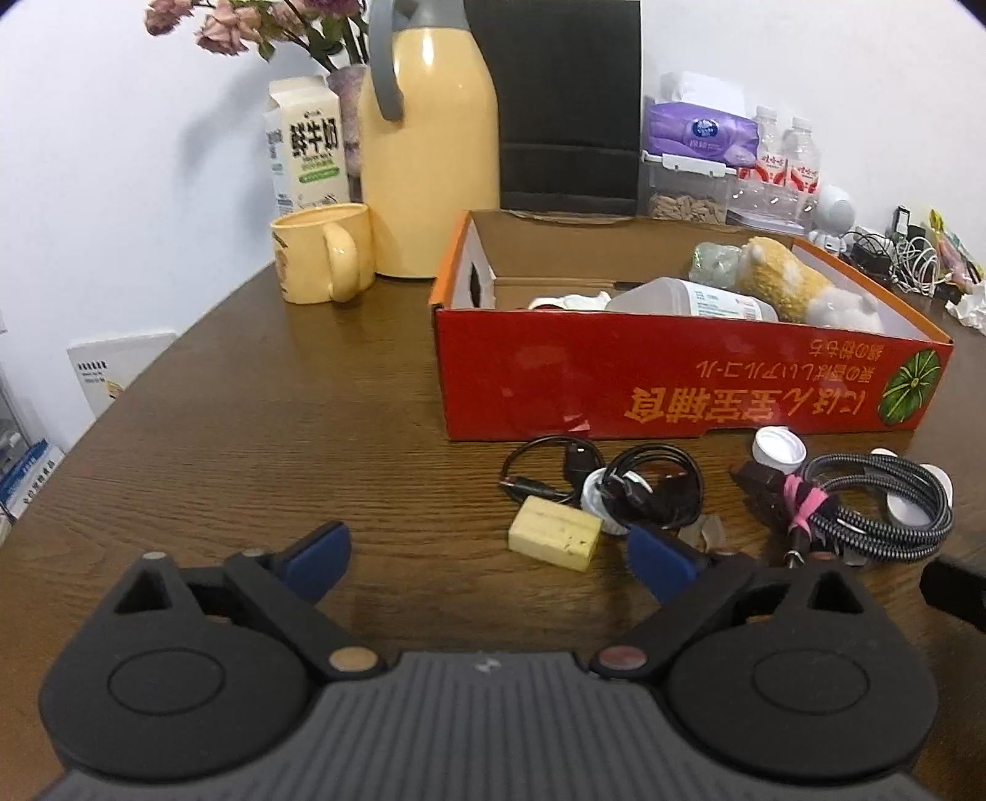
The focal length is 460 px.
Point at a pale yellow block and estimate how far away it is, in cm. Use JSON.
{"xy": [553, 532], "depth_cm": 16.4}
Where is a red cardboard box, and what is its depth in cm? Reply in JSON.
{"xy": [522, 374], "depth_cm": 19.8}
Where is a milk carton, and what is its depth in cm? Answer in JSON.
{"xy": [302, 121], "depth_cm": 39.9}
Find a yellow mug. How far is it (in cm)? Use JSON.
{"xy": [323, 248], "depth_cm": 35.7}
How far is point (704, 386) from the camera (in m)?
0.199
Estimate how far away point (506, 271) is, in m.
0.395
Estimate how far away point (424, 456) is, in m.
0.219
